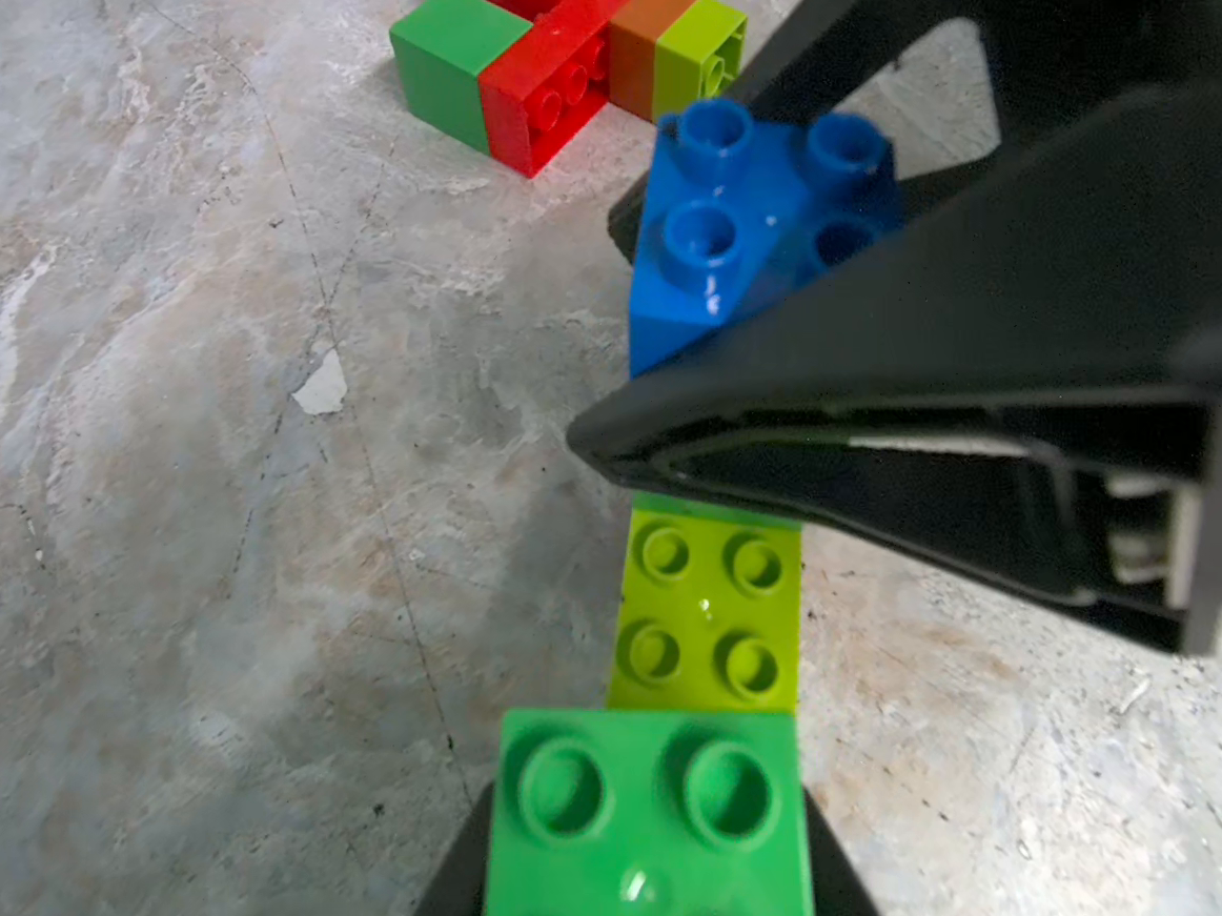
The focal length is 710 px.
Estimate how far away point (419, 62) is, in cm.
24.5
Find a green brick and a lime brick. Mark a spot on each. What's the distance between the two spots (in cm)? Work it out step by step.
Green brick: at (644, 860), depth ≈ 6.8 cm
Lime brick: at (704, 612), depth ≈ 10.7 cm
Difference across the image ≈ 1.5 cm
Depth difference = 10.7 - 6.8 = 3.9 cm
Distance = √(difference across the image² + depth difference²) = √(1.5² + 3.9²) = 4.2 cm
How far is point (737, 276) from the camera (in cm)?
8.6
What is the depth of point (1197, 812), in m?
0.160
